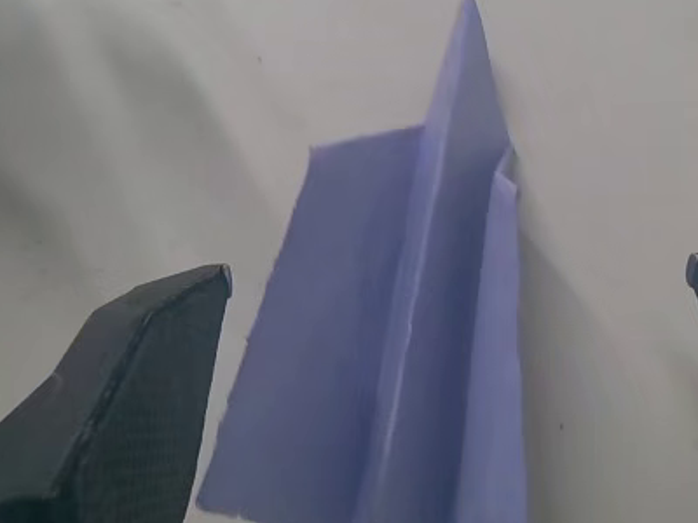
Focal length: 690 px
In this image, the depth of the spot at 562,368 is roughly 5.7 in.
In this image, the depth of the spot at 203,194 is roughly 8.2 in.
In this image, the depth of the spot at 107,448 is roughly 2.6 in.
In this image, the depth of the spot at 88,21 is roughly 10.3 in.
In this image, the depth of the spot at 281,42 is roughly 9.3 in.
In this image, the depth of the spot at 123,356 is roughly 2.8 in.
